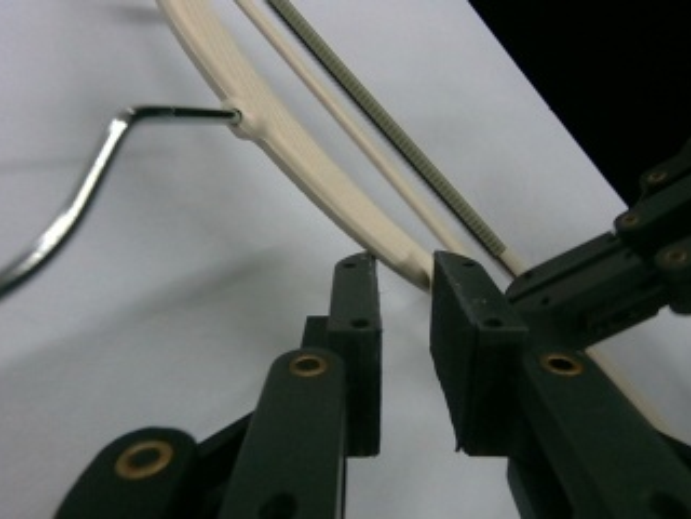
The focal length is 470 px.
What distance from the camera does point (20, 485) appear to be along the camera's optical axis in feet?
0.265

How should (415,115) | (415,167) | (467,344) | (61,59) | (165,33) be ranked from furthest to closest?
(415,115) → (415,167) → (165,33) → (61,59) → (467,344)

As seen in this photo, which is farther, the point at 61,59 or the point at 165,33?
the point at 165,33

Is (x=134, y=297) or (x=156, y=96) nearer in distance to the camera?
(x=134, y=297)

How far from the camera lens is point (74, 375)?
0.094 metres

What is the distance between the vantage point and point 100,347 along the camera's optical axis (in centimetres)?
9.9

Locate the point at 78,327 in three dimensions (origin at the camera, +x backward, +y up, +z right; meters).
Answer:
(-0.098, -0.014, -0.055)

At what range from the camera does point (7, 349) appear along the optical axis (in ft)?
0.294

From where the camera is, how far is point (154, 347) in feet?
0.344

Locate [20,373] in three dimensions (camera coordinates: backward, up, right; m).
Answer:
(-0.089, -0.021, -0.060)

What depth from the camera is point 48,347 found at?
0.094 meters

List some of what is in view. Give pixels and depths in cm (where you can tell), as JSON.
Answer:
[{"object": "hanger", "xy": [286, 141]}, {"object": "metal hook", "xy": [72, 217], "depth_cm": 10.9}]

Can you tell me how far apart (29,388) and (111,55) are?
0.324ft

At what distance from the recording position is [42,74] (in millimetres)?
124

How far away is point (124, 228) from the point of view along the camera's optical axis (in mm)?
115

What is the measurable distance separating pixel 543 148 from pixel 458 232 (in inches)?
6.46

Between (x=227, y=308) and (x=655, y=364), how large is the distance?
0.241m

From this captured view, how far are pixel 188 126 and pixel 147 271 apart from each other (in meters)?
0.047
